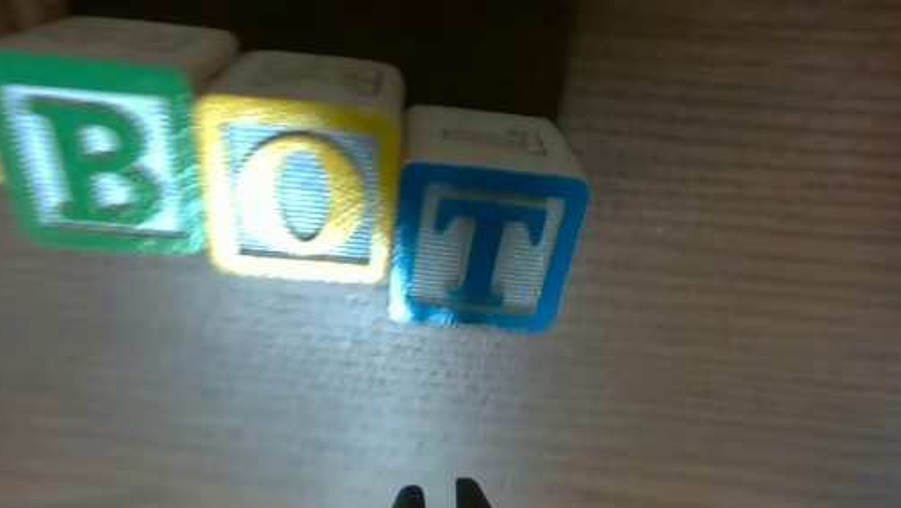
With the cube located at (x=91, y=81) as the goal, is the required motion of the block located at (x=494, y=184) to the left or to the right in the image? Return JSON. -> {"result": "left"}
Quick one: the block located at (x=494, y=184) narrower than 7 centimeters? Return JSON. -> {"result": true}
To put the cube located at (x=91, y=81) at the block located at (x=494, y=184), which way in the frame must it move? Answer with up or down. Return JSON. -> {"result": "down"}
